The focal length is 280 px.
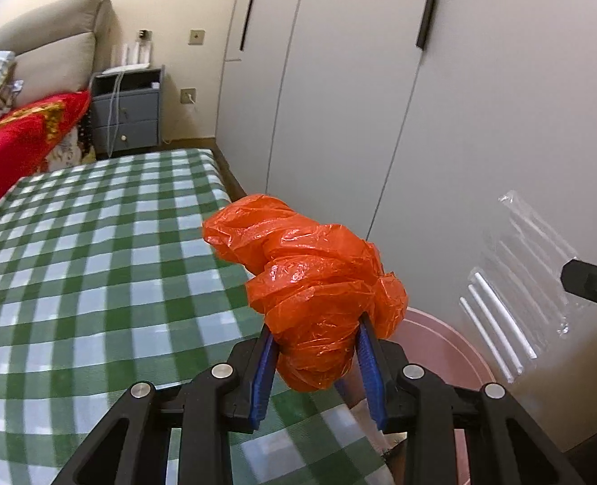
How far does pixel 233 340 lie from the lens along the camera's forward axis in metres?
0.21

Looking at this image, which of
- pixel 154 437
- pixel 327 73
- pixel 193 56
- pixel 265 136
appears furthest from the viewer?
pixel 193 56

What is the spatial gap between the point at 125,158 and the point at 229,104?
79.1 centimetres

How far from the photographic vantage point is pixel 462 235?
0.28 m

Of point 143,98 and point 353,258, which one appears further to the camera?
point 143,98

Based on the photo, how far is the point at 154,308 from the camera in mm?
221

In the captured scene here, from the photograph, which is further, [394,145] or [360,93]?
[360,93]

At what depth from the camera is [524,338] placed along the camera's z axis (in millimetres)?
207

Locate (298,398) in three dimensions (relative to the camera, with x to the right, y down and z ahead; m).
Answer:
(-0.002, 0.111, 0.176)

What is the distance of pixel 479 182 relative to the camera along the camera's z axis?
0.819 feet

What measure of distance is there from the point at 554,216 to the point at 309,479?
29.7 centimetres

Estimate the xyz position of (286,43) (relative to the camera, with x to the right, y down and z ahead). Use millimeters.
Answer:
(-42, -519, 589)

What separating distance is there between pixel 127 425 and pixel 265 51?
0.93 meters

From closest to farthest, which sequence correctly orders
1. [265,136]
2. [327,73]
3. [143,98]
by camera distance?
[327,73], [265,136], [143,98]

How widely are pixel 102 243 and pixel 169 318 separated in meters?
0.15

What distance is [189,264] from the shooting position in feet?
0.91

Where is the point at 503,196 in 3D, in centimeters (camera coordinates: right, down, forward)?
(21.0, -5.0, 22.5)

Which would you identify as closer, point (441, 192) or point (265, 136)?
point (441, 192)

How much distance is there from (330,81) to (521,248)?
0.43 metres

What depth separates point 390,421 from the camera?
0.06 metres

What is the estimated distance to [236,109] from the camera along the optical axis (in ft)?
3.42

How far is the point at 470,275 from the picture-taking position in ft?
0.90

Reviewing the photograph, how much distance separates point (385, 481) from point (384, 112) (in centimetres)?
42.4
